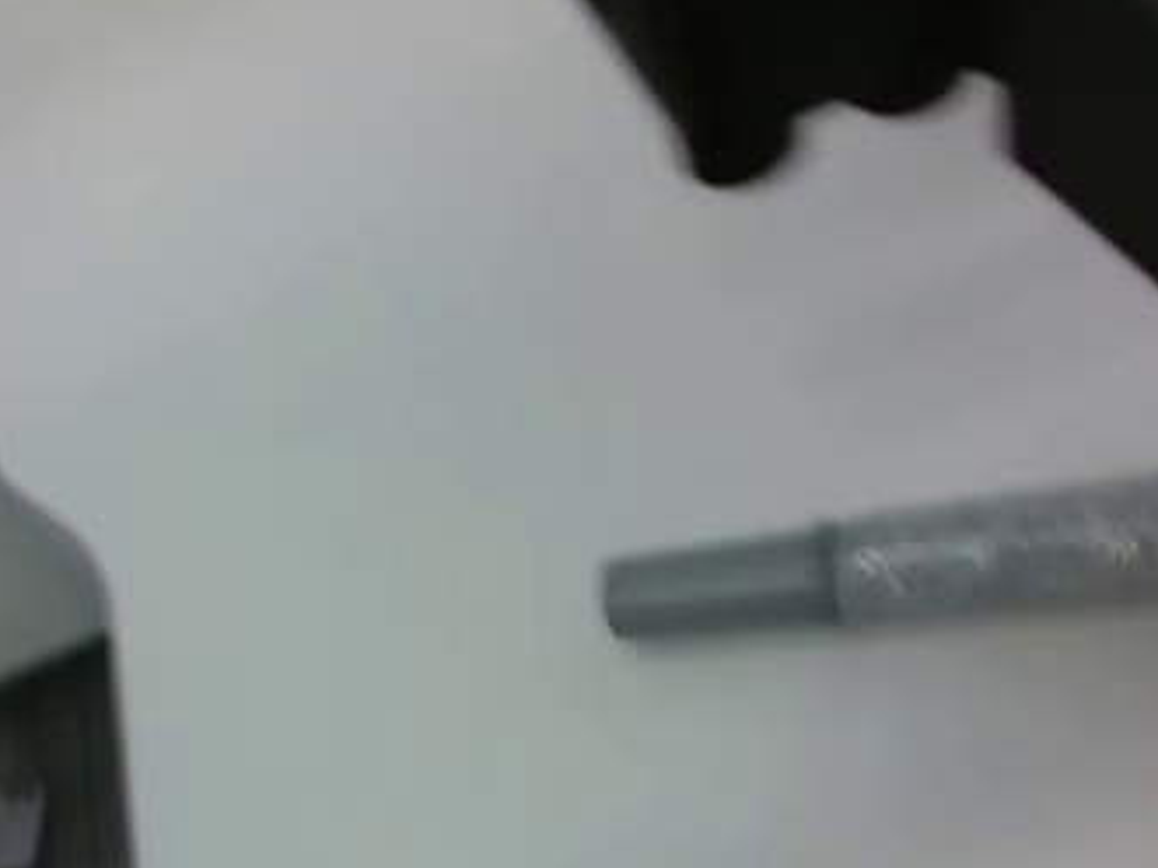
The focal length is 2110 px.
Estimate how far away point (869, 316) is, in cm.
31.2
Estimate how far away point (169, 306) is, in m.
0.393
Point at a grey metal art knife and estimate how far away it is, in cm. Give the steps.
Pixel: (1037, 547)
Opposite edges: (1008, 493), (1019, 615)
Size in the image = √((1019 - 1008)² + (615 - 493)²) = 122 px
Physical size ≈ 1.6 cm
Distance from the camera = focal length · physical size / size in the image = 2110 · 1.6 / 122 = 27.7 cm
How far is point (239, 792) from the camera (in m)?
0.320
